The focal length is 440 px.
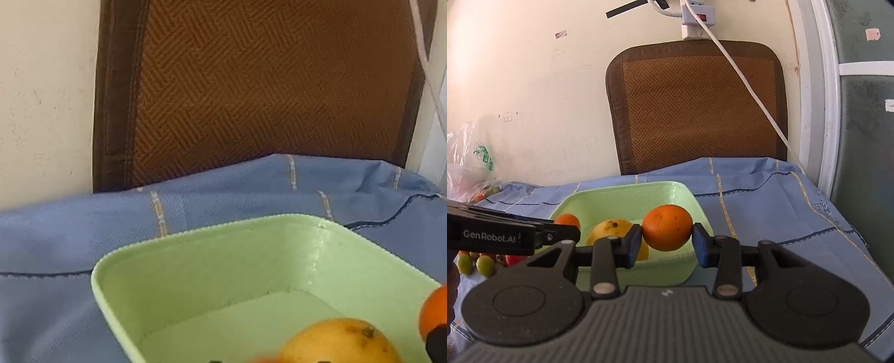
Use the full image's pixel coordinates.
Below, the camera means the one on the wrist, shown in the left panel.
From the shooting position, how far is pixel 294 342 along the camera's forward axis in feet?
0.615

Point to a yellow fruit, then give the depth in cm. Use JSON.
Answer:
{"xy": [354, 354], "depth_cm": 17.0}

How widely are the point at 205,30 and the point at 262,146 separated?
141mm

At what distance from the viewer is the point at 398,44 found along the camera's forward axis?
47.7cm

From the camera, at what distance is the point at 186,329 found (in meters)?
0.261

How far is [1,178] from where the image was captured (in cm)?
37.8

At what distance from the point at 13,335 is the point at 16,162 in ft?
0.641

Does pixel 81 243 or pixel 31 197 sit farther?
pixel 31 197

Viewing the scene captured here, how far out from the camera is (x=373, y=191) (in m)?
0.494

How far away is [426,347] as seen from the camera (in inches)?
6.64

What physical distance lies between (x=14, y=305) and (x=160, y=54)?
23.6cm

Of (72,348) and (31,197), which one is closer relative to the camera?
(72,348)

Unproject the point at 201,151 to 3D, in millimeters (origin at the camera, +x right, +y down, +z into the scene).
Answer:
(-22, -30, 435)

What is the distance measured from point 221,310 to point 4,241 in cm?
19.9

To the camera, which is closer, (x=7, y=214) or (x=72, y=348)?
(x=72, y=348)

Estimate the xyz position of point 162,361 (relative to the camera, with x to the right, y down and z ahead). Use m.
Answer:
(-0.036, 0.100, 0.233)

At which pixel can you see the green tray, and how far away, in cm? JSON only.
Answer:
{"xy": [205, 255], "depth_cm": 27.7}

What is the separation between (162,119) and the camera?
401mm

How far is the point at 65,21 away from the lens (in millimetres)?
350
